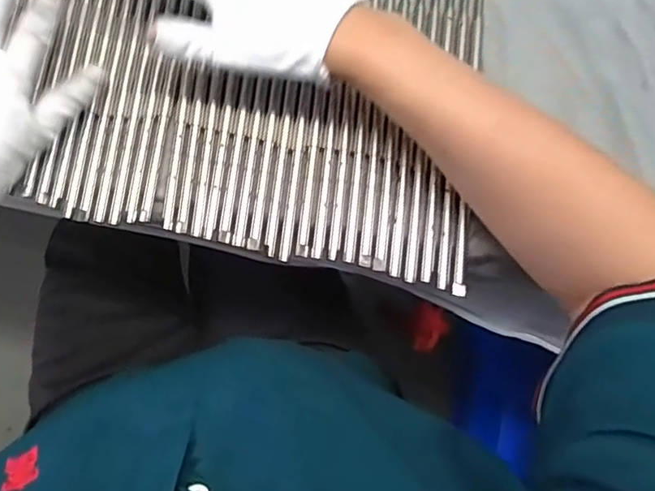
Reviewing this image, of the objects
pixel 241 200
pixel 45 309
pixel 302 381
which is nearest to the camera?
pixel 302 381

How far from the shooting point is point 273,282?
57.2 cm

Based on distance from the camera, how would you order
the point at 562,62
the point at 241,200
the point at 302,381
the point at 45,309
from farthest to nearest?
the point at 45,309, the point at 562,62, the point at 241,200, the point at 302,381

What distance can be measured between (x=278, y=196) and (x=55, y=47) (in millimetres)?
188

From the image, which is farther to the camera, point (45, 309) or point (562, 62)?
point (45, 309)

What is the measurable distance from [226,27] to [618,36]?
0.909 feet

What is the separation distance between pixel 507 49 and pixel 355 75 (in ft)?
0.471

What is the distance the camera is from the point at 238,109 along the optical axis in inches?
14.44

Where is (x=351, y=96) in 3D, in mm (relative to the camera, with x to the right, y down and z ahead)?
(15, -102, 380)

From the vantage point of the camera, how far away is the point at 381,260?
0.371m

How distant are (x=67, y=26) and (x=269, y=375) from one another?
0.271 m

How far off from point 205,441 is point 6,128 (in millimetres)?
196

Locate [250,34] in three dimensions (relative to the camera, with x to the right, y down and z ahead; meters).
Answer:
(-0.045, -0.123, 0.309)

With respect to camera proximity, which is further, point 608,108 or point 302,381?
point 608,108

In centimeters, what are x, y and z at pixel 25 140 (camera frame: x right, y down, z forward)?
(-17.9, -6.1, 30.1)

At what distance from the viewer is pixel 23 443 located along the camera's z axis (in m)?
0.258

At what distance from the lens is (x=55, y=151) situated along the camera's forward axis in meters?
0.342

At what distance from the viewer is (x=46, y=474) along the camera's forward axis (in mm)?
243

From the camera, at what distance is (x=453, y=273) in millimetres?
379

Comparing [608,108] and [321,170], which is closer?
[321,170]

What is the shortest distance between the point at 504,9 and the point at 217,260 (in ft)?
1.076

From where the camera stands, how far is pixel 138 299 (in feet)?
1.698

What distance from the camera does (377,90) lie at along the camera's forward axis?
0.318m
